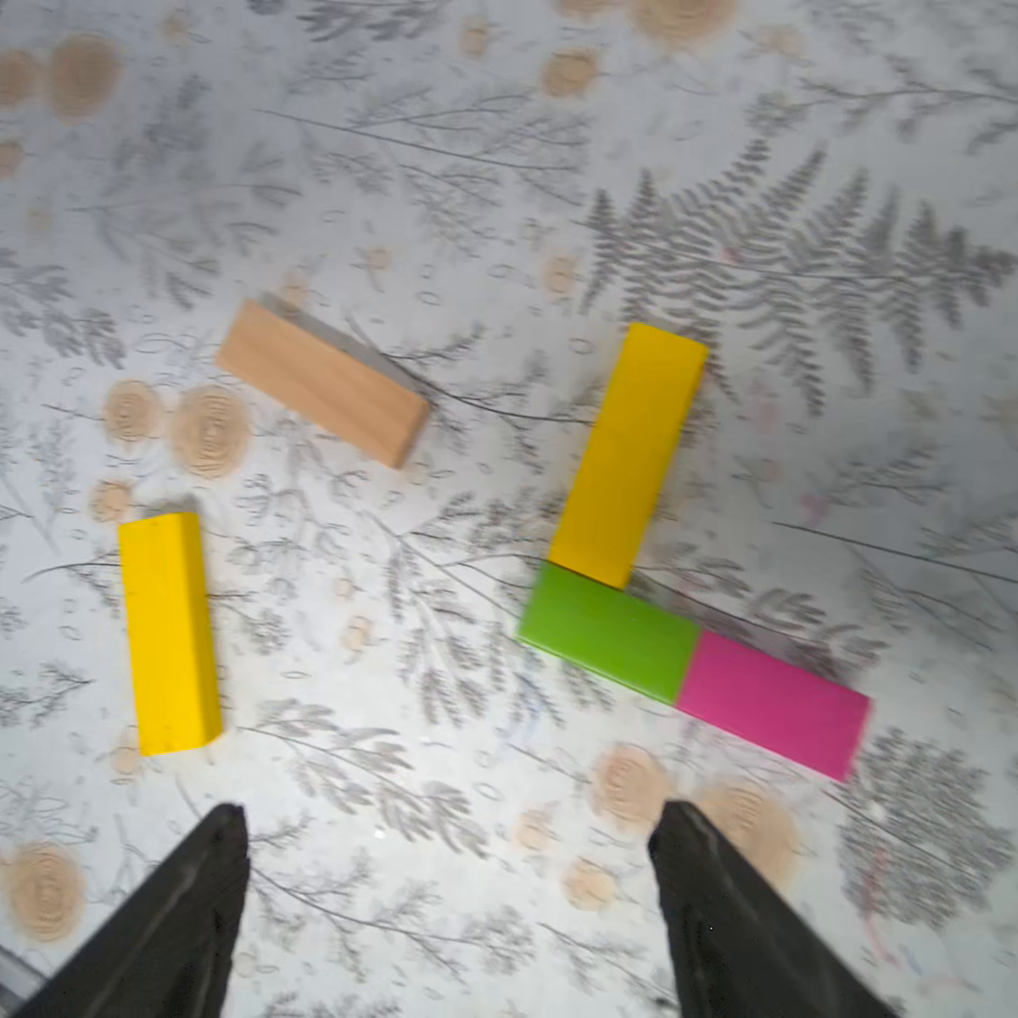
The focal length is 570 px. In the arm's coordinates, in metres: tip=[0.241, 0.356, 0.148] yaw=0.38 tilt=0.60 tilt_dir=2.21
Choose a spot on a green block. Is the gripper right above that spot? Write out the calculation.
Green block: at (611, 643)
Going straight down, the gripper lands at: (512, 686)
Error right in the picture ~ 0.038 m
Error up in the picture ~ 0.018 m
Picture right, in the arm's axes = (cos(yaw), sin(yaw)) = (cos(0.38), sin(0.38)) = (0.929, 0.371)
Picture up, in the arm's axes = (-sin(yaw), cos(yaw)) = (-0.371, 0.929)
Move = error right * picture right + error up * picture up = 0.038 * (0.929, 0.371) + 0.018 * (-0.371, 0.929) = (0.029, 0.031) m
Target = tip + move = (0.241, 0.356) + (0.029, 0.031) = (0.270, 0.387) m
Distance to move = sqrt(0.029**2 + 0.031**2) = 0.042 m
Lined up (within 0.02 m)? 0.042 >= 0.02, so no
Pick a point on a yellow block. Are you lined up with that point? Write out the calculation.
Yellow block: at (628, 455)
Going straight down, the gripper lands at: (512, 686)
Error right in the picture ~ 0.045 m
Error up in the picture ~ 0.082 m
Picture right, in the arm's axes = (cos(yaw), sin(yaw)) = (cos(0.38), sin(0.38)) = (0.929, 0.371)
Picture up, in the arm's axes = (-sin(yaw), cos(yaw)) = (-0.371, 0.929)
Move = error right * picture right + error up * picture up = 0.045 * (0.929, 0.371) + 0.082 * (-0.371, 0.929) = (0.011, 0.093) m
Target = tip + move = (0.241, 0.356) + (0.011, 0.093) = (0.252, 0.449) m
Distance to move = sqrt(0.011**2 + 0.093**2) = 0.094 m
Lined up (within 0.02 m)? 0.094 >= 0.02, so no
